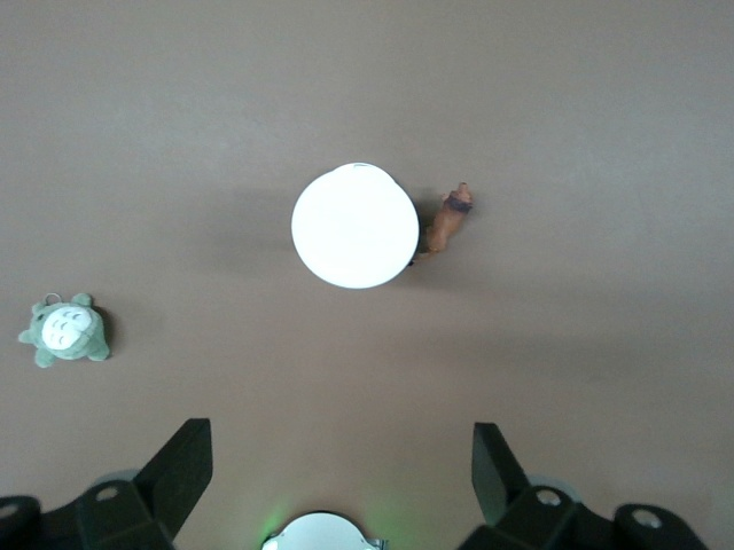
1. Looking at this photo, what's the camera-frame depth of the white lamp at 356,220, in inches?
16.1
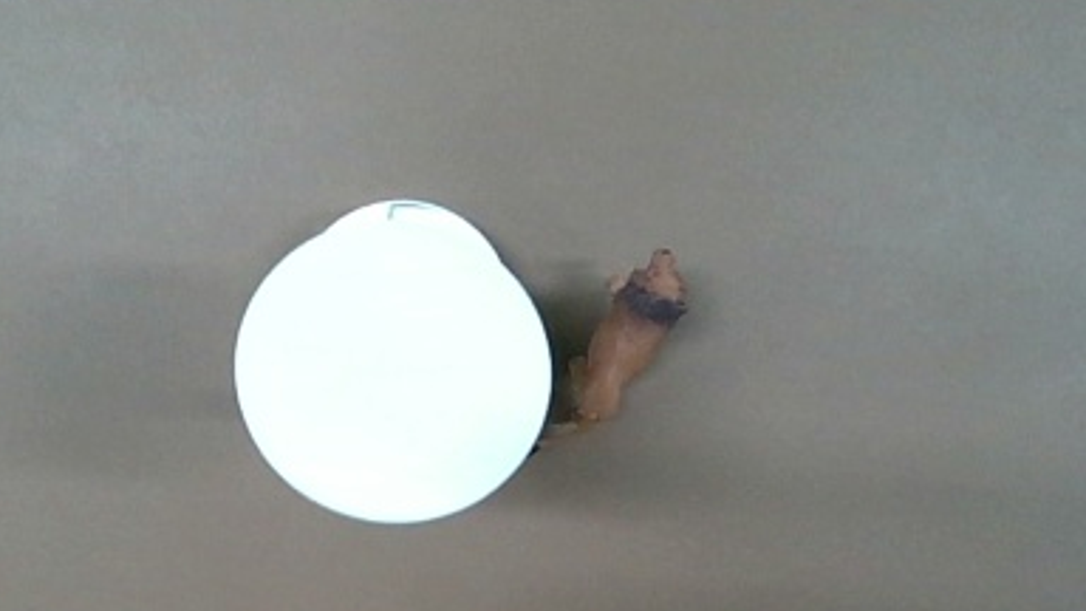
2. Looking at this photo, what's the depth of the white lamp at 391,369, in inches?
15.9
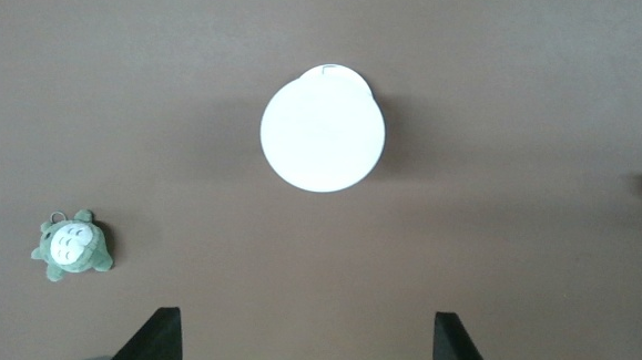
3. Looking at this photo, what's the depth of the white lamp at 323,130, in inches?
16.0
